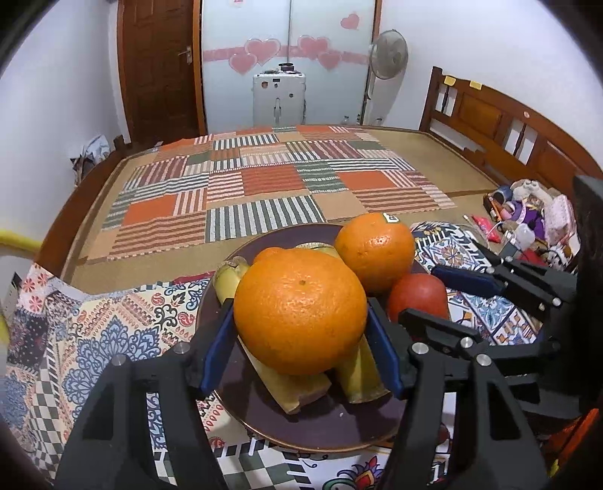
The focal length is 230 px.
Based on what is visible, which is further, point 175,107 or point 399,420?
point 175,107

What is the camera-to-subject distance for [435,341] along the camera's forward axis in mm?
101

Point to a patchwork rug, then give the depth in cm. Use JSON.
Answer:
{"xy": [264, 189], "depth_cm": 65.2}

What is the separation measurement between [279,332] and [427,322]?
0.086 metres

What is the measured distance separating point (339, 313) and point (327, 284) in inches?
0.51

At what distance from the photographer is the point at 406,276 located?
0.493ft

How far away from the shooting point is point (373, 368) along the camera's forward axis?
111mm

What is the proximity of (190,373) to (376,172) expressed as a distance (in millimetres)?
826

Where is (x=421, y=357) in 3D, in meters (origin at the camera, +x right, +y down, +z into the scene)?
(0.042, 0.040, 0.066)

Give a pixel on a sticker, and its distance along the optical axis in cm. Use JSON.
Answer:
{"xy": [391, 218], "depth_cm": 17.1}

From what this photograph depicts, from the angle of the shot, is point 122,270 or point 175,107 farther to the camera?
point 175,107

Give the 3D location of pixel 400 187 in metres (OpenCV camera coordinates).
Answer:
(0.330, -0.187, 0.713)

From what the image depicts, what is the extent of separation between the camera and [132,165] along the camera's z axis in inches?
31.33

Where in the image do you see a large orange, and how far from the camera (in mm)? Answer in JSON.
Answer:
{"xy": [300, 309], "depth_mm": 85}

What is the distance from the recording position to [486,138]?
894mm

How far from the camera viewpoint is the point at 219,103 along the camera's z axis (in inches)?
60.95

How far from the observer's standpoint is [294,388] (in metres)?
0.104

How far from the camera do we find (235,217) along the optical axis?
0.558 metres

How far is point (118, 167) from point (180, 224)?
666 mm

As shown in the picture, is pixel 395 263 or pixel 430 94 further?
pixel 430 94

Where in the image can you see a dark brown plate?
[320,445]
